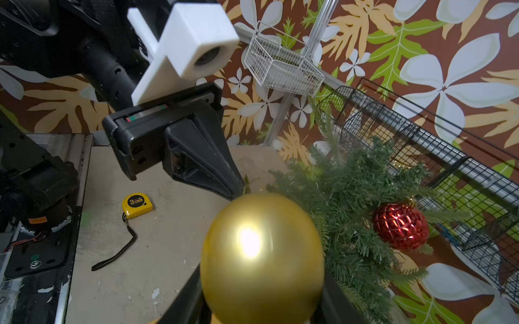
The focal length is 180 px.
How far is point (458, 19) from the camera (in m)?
0.42
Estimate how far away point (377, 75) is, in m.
0.57
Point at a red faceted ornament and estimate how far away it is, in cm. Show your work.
Pixel: (401, 225)
Opposite edges: (391, 246), (410, 207)
Size in pixels = sqrt((410 - 391)**2 + (246 - 207)**2) = 43 px
True size ~ 4.8 cm
Distance from the camera = focal length * true size / size in pixels = 180 * 4.8 / 43 = 20.1 cm
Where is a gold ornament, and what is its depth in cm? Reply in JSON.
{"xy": [262, 263], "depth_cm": 6.4}
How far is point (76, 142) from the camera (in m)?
0.54
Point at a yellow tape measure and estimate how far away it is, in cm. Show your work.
Pixel: (137, 205)
Opposite edges: (132, 193), (140, 214)
Size in pixels = sqrt((140 - 132)**2 + (214 - 193)**2) = 22 px
True size ~ 5.5 cm
Distance from the camera = focal length * true size / size in pixels = 180 * 5.5 / 22 = 45.0 cm
